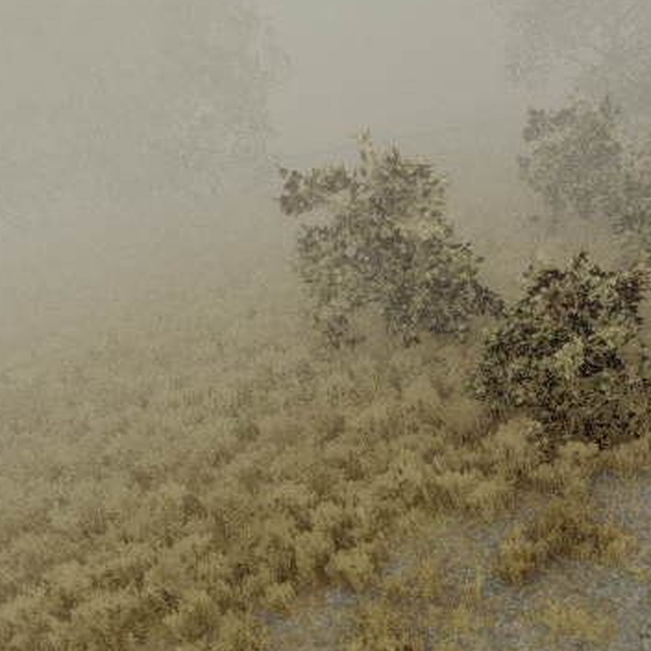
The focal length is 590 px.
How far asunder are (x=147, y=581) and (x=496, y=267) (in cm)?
1048

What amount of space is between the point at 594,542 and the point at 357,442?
3.85m

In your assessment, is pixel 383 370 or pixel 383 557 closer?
pixel 383 557

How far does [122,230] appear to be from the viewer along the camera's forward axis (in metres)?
29.2

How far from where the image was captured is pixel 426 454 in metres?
8.18

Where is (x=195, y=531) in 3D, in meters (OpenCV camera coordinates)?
(-1.64, 2.67, 7.51)

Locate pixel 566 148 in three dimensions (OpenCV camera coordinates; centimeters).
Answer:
(663, -469, 1630)

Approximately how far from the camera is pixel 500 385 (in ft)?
28.1

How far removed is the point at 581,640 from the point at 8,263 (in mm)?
26585

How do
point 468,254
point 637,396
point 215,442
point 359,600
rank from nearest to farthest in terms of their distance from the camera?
point 359,600 < point 637,396 < point 215,442 < point 468,254

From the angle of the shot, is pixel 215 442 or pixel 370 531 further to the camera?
pixel 215 442

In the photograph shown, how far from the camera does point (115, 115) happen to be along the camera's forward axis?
95.4 ft

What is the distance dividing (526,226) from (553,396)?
1182 centimetres

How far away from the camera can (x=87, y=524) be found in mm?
8198

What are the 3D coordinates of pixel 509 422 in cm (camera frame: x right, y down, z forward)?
(255, 135, 778)

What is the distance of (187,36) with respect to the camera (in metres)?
27.7

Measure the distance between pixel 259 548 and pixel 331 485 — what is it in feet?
5.45

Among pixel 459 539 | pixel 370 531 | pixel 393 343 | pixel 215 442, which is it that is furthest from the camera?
pixel 393 343

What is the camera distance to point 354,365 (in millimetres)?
10591

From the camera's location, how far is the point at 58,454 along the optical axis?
33.4 feet

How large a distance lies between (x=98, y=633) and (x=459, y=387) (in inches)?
243

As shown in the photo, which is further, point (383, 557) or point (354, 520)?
point (354, 520)

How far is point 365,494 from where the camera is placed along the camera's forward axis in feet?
23.9
